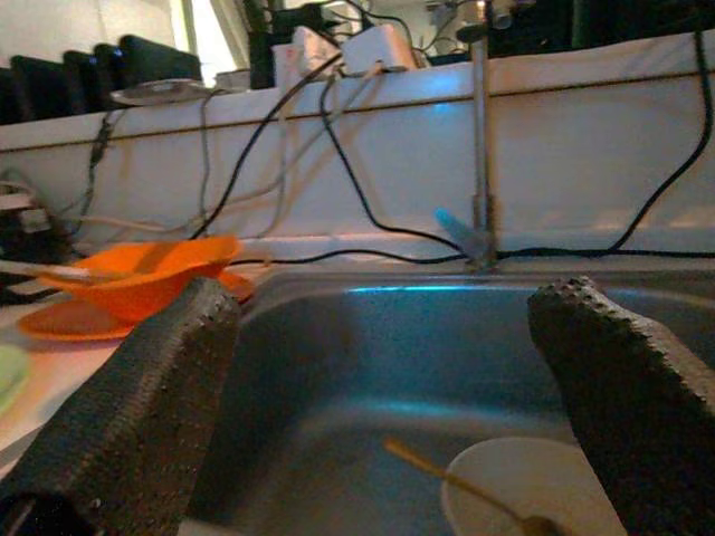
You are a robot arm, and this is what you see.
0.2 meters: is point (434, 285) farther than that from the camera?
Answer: Yes.
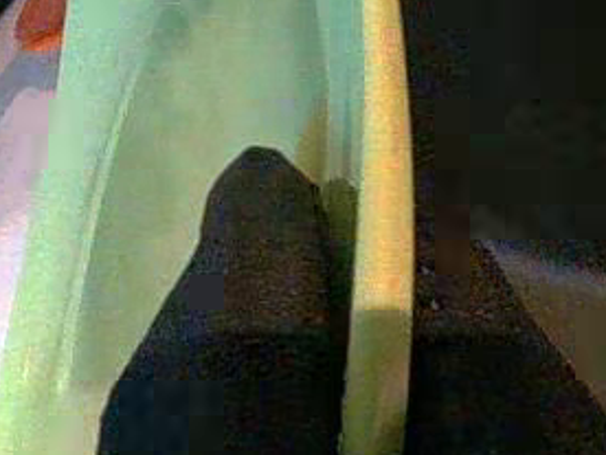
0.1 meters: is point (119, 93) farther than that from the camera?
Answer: Yes.
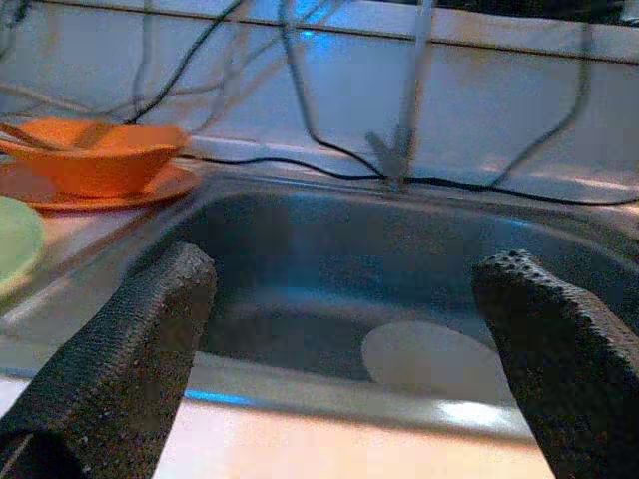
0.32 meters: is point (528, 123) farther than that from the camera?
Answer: Yes.
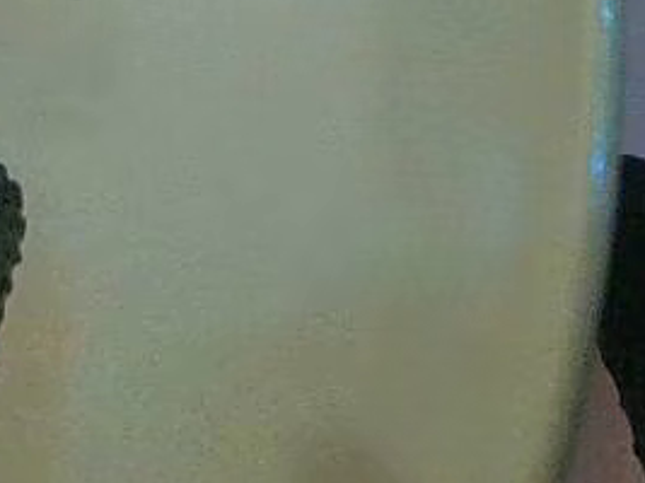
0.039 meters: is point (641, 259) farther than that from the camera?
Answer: Yes.
